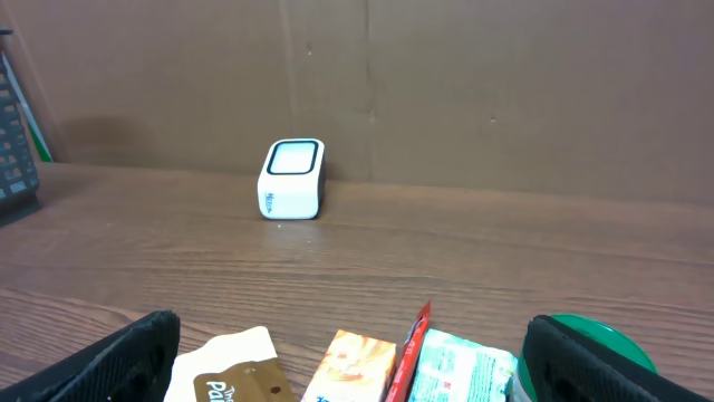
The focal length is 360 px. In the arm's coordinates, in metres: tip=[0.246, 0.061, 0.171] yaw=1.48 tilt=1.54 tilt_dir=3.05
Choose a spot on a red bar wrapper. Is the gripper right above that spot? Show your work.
Red bar wrapper: pixel (403, 372)
Going straight down, the gripper lands: below the picture
Offset right in the picture ≈ 0.027 m
Offset up in the picture ≈ 0.110 m
Picture right, in the arm's axes = (cos(yaw), sin(yaw)) = (cos(1.48), sin(1.48)) = (0.091, 0.996)
Picture up, in the arm's axes = (-sin(yaw), cos(yaw)) = (-0.996, 0.091)
Move = offset right × picture right + offset up × picture up = 0.027 × (0.091, 0.996) + 0.110 × (-0.996, 0.091) = (-0.107, 0.037) m
New position = tip + move = (0.246, 0.061) + (-0.107, 0.037) = (0.139, 0.098) m
Distance to move = √((-0.107)² + 0.037²) = 0.113 m
Lined up (within 0.02 m)? 0.113 ≥ 0.02, so no
